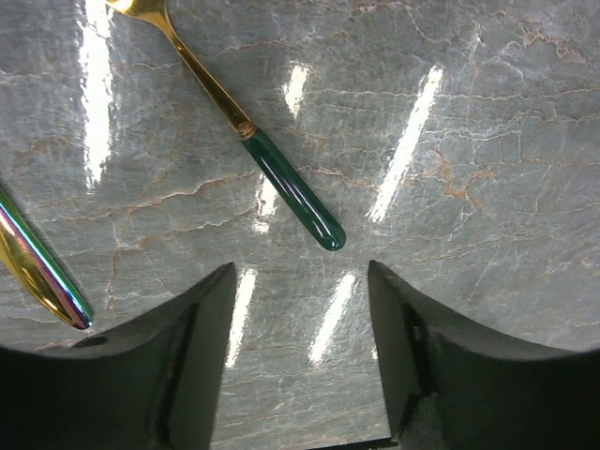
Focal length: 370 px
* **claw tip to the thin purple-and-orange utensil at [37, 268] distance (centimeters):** 12
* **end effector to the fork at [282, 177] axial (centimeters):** 5
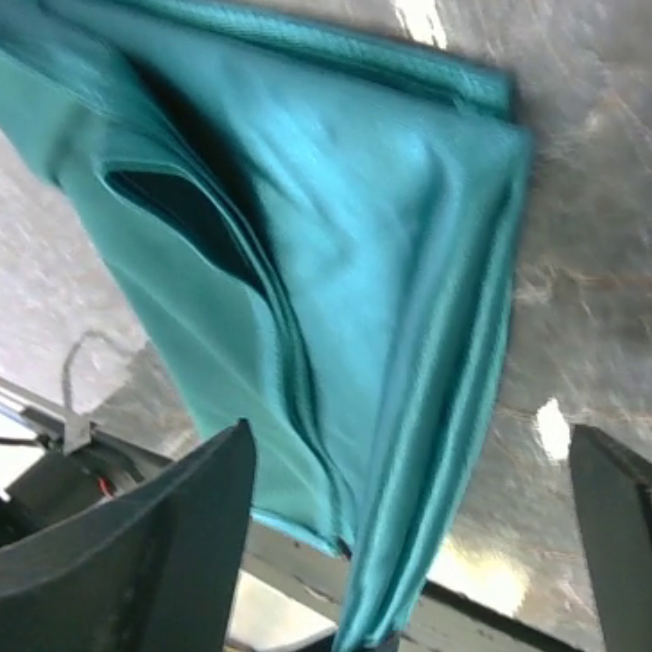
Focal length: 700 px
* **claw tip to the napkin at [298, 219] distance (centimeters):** 6
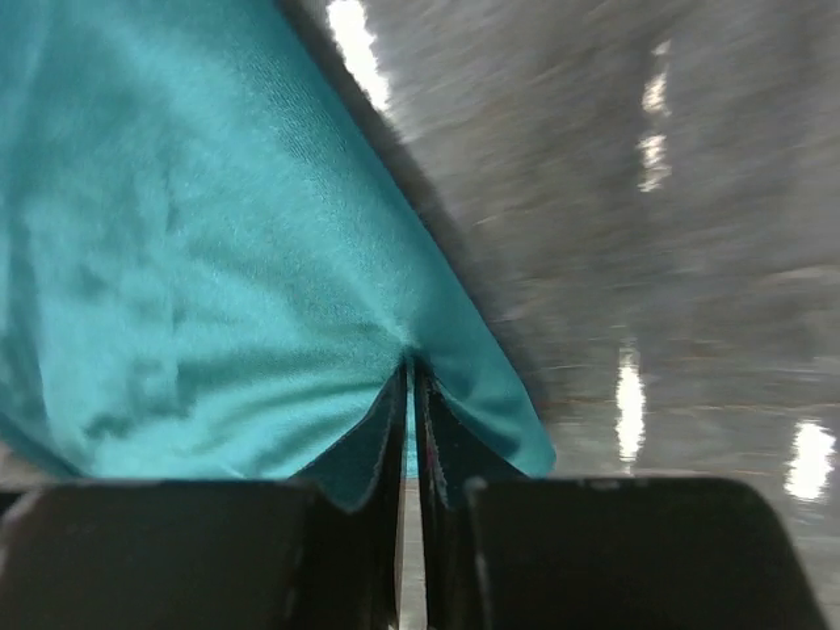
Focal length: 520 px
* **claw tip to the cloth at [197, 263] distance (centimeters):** 7
